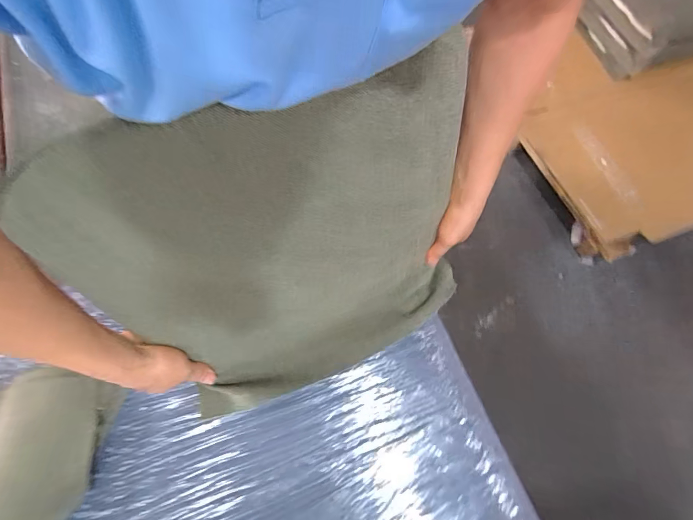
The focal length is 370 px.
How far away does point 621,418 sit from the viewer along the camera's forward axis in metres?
1.21

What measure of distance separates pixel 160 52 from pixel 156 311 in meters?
0.29

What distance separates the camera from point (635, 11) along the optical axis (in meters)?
1.49

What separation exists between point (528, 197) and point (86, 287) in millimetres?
1447

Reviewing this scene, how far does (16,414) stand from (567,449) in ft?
4.54

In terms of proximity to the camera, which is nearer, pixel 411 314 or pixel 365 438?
pixel 365 438

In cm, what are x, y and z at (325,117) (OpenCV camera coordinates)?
(-1.8, -12.3, 32.0)

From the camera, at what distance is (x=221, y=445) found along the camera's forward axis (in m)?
0.53

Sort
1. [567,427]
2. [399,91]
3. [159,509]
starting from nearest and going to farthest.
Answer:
[399,91]
[159,509]
[567,427]

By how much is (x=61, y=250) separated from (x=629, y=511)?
59.20 inches

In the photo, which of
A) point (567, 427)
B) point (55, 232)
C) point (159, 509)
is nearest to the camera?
point (55, 232)

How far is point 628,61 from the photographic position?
59.06 inches

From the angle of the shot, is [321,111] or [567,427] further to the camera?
[567,427]

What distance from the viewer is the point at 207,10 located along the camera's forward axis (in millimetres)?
183

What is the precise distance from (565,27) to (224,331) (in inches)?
19.72

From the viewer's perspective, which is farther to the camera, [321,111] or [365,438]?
[365,438]

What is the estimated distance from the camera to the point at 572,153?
1405mm

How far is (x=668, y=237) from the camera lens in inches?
51.82

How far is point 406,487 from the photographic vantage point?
0.53 meters

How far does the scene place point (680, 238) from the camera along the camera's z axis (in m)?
1.33

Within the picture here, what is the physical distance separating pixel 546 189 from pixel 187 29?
4.836 feet

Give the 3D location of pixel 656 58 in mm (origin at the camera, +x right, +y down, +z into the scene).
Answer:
(1210, -787, 1469)

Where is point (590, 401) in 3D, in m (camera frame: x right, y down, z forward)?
(0.794, 0.459, 1.245)
